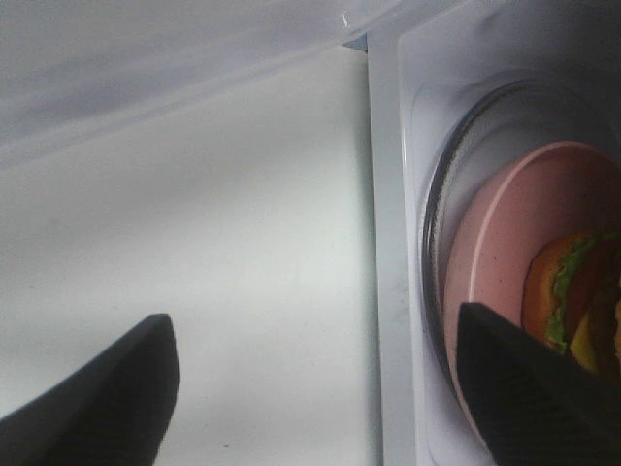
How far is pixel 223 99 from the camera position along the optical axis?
0.27 meters

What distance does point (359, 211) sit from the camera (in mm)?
311

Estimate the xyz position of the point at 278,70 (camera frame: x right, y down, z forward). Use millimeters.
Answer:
(-19, -86, 286)

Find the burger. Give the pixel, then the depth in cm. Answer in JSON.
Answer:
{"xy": [565, 291], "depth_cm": 28.2}

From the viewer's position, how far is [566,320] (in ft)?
0.91

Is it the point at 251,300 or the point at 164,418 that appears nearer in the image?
the point at 164,418

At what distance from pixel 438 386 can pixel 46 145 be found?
0.778ft

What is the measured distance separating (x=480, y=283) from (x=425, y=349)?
0.171ft

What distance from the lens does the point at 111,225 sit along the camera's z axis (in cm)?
23.5

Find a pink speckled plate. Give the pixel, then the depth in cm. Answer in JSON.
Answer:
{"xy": [490, 263], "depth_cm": 29.2}

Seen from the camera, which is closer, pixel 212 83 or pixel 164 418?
pixel 164 418

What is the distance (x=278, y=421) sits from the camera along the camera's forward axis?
0.904 feet

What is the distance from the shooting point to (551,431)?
8.1 centimetres

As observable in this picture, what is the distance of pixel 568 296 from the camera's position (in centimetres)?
28.0

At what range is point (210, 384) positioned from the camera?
0.26 metres

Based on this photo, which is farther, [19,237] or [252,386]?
[252,386]

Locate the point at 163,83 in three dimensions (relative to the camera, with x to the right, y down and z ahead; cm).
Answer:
(-7.6, -6.9, 25.2)

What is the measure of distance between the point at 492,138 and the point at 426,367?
0.15m

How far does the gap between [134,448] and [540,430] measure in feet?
0.24
